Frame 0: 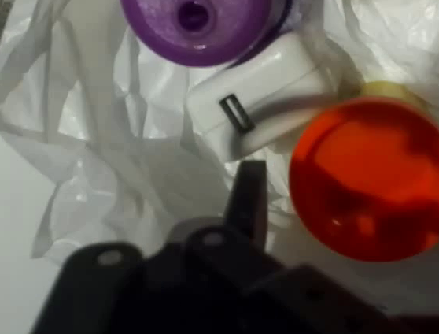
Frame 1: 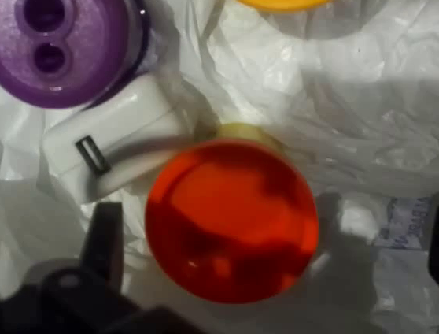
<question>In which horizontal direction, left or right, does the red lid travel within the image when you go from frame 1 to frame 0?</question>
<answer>Right.</answer>
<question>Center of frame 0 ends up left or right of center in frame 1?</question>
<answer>Left.</answer>
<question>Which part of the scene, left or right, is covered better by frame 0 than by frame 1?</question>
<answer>Left.</answer>
